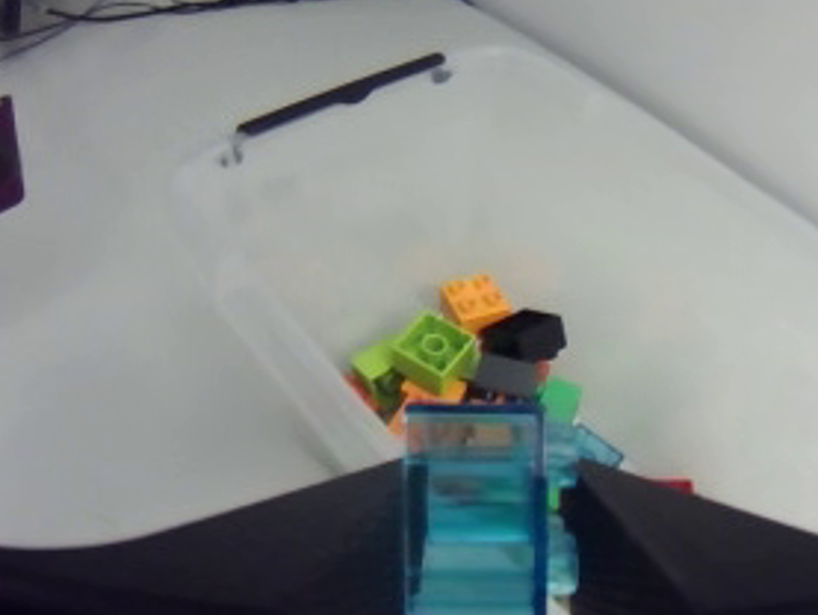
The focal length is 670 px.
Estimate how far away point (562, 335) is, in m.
0.366
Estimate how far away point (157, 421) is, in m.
0.357
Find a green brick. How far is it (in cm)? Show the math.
Position in the image: (432, 353)
Endpoints: (408, 379), (458, 329)
Size in the image = √((458 - 408)² + (379 - 329)²) = 71 px
Real size ≈ 3.8 cm
Depth = focal length × real size / size in the image = 670 × 3.8 / 71 = 35.9 cm
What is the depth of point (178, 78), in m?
0.632
